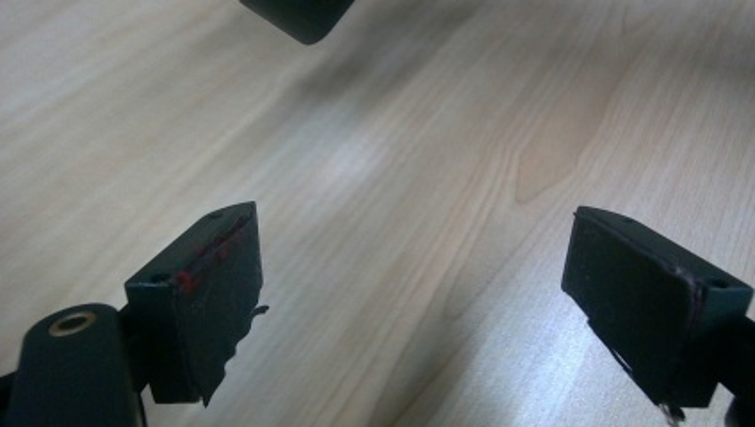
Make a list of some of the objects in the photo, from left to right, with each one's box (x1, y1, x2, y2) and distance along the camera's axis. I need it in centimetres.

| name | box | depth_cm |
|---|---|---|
| black plastic object | [4, 304, 141, 427] | 6.1 |
| black plastic object | [125, 203, 262, 404] | 7.8 |
| black plastic object | [563, 206, 753, 407] | 8.1 |

